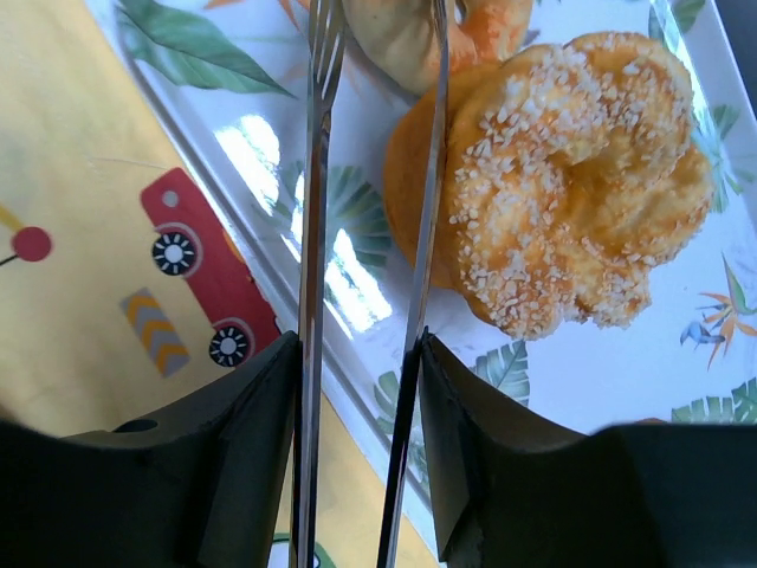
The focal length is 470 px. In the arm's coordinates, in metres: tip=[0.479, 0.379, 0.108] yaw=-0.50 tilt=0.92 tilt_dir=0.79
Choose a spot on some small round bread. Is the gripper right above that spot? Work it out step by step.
Small round bread: pixel (580, 188)
Spot straight below the gripper: (308, 322)
Offset right in the picture ≈ 0.086 m
Offset up in the picture ≈ 0.056 m
Picture right, in the arm's axes = (cos(yaw), sin(yaw)) = (cos(-0.50), sin(-0.50)) = (0.878, -0.479)
Picture up, in the arm's axes = (-sin(yaw), cos(yaw)) = (0.479, 0.878)
Move = offset right × picture right + offset up × picture up = 0.086 × (0.878, -0.479) + 0.056 × (0.479, 0.878) = (0.102, 0.008) m
Target = tip + move = (0.479, 0.379) + (0.102, 0.008) = (0.581, 0.387) m
Length of the move = √(0.102² + 0.008²) = 0.102 m
Lined up (within 0.02 m)? 0.102 ≥ 0.02, so no
